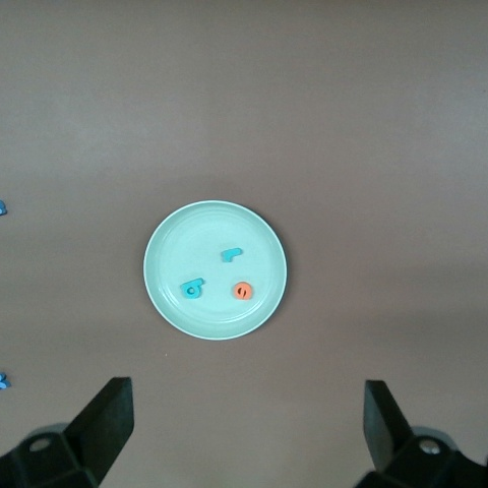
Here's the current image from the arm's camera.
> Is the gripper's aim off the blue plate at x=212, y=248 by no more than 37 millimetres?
no
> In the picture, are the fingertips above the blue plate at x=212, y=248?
No.
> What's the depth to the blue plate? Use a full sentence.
The range from the camera to the blue plate is 563 millimetres.
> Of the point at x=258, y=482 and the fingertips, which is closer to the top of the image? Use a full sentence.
The fingertips are closer to the top edge than the point at x=258, y=482.
